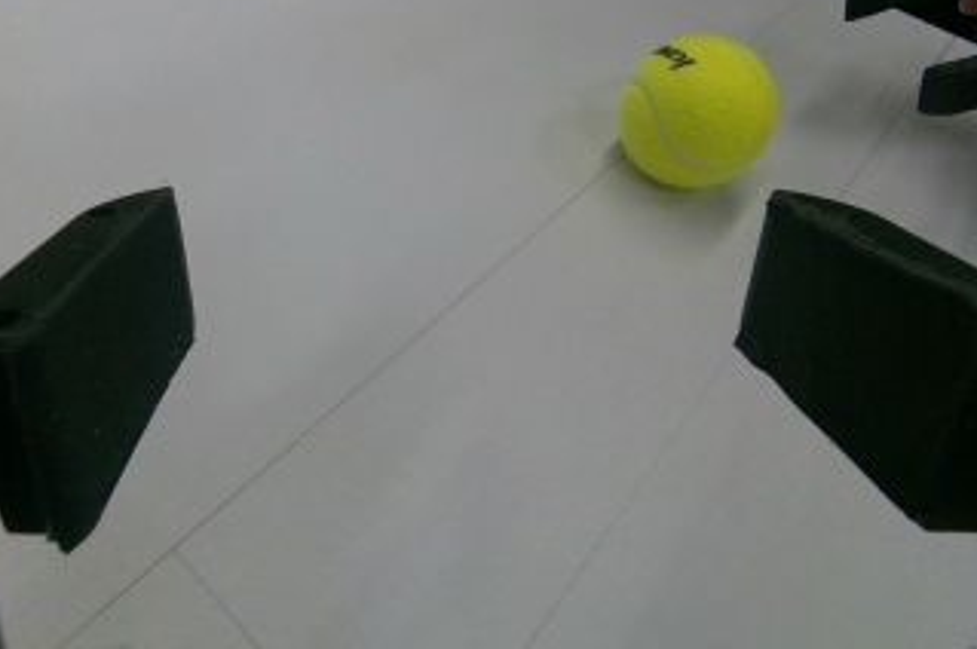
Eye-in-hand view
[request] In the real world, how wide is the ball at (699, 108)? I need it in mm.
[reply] 65
